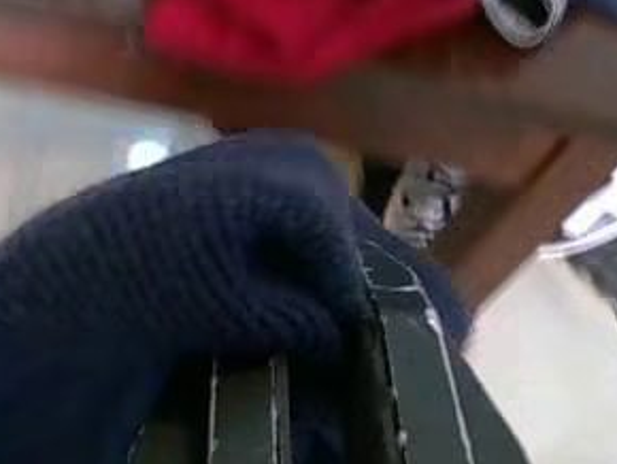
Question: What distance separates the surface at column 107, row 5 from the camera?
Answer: About 376 mm from the camera.

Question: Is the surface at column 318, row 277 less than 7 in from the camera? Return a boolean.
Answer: true

